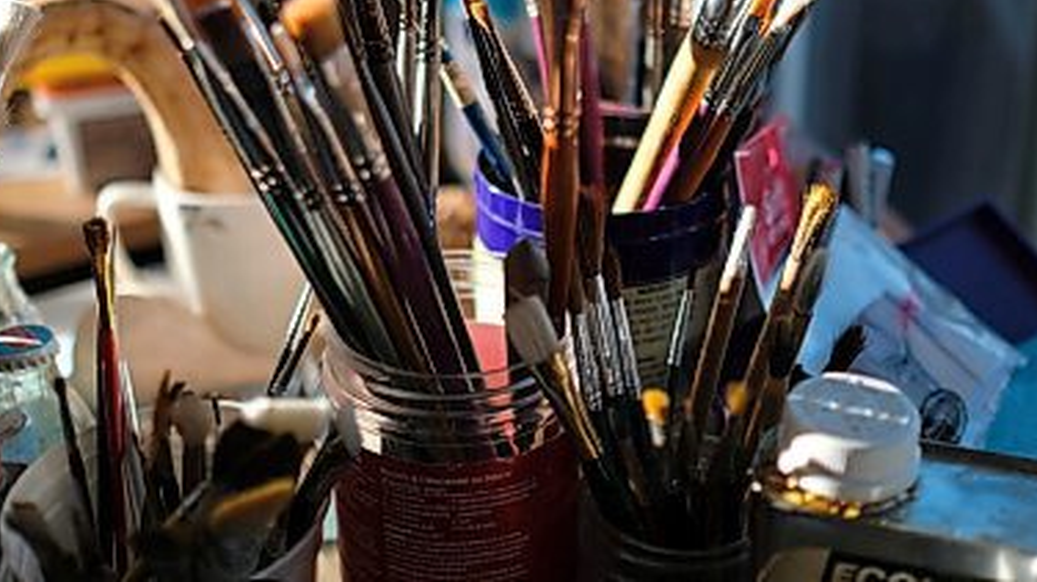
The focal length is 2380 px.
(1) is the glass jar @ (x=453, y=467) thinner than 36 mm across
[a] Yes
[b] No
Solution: b
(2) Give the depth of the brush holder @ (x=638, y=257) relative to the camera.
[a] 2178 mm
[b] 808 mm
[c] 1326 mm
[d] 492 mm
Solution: b
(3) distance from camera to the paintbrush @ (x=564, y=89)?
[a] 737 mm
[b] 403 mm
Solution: a
